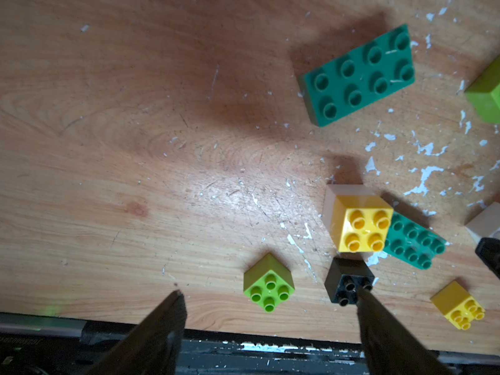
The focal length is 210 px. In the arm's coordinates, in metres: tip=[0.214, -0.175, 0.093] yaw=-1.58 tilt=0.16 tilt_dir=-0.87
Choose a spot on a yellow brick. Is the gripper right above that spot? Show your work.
Yellow brick: at (359, 227)
Going straight down, the gripper lands at: (255, 211)
Offset right in the image ≈ 0.064 m
Offset up in the image ≈ 0.007 m, after correcting for the viewing angle (in raw pixels, the point is below the landing spot)
Image right, in the arm's axes = (cos(yaw), sin(yaw)) = (cos(-1.58), sin(-1.58)) = (-0.009, -1.000)
Image up, in the arm's axes = (-sin(yaw), cos(yaw)) = (1.000, -0.009)
Move = offset right × image right + offset up × image up = 0.064 × (-0.009, -1.000) + 0.007 × (1.000, -0.009) = (0.006, -0.064) m
Target = tip + move = (0.214, -0.175) + (0.006, -0.064) = (0.220, -0.239) m
Length of the move = √(0.006² + (-0.064)²) = 0.064 m
Lined up (within 0.02 m)? 0.064 ≥ 0.02, so no
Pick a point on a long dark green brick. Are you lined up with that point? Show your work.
Long dark green brick: at (414, 241)
Going straight down, the gripper lands at: (255, 211)
Offset right in the image ≈ 0.127 m
Offset up in the image ≈ -0.024 m
Image right, in the arm's axes = (cos(yaw), sin(yaw)) = (cos(-1.58), sin(-1.58)) = (-0.009, -1.000)
Image up, in the arm's axes = (-sin(yaw), cos(yaw)) = (1.000, -0.009)
Move = offset right × image right + offset up × image up = 0.127 × (-0.009, -1.000) + (-0.024) × (1.000, -0.009) = (-0.025, -0.127) m
Target = tip + move = (0.214, -0.175) + (-0.025, -0.127) = (0.189, -0.302) m
Length of the move = √((-0.025)² + (-0.127)²) = 0.129 m
Lined up (within 0.02 m)? 0.129 ≥ 0.02, so no
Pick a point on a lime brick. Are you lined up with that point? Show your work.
Lime brick: at (268, 286)
Going straight down, the gripper lands at: (255, 211)
Offset right in the image ≈ 0.007 m
Offset up in the image ≈ -0.053 m
Image right, in the arm's axes = (cos(yaw), sin(yaw)) = (cos(-1.58), sin(-1.58)) = (-0.009, -1.000)
Image up, in the arm's axes = (-sin(yaw), cos(yaw)) = (1.000, -0.009)
Move = offset right × image right + offset up × image up = 0.007 × (-0.009, -1.000) + (-0.053) × (1.000, -0.009) = (-0.053, -0.007) m
Target = tip + move = (0.214, -0.175) + (-0.053, -0.007) = (0.161, -0.182) m
Length of the move = √((-0.053)² + (-0.007)²) = 0.053 m
Lined up (within 0.02 m)? 0.053 ≥ 0.02, so no
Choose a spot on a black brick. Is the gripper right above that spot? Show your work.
Black brick: at (348, 282)
Going straight down, the gripper lands at: (255, 211)
Offset right in the image ≈ 0.075 m
Offset up in the image ≈ -0.056 m
Image right, in the arm's axes = (cos(yaw), sin(yaw)) = (cos(-1.58), sin(-1.58)) = (-0.009, -1.000)
Image up, in the arm's axes = (-sin(yaw), cos(yaw)) = (1.000, -0.009)
Move = offset right × image right + offset up × image up = 0.075 × (-0.009, -1.000) + (-0.056) × (1.000, -0.009) = (-0.057, -0.074) m
Target = tip + move = (0.214, -0.175) + (-0.057, -0.074) = (0.157, -0.249) m
Length of the move = √((-0.057)² + (-0.074)²) = 0.093 m
Lined up (within 0.02 m)? 0.093 ≥ 0.02, so no
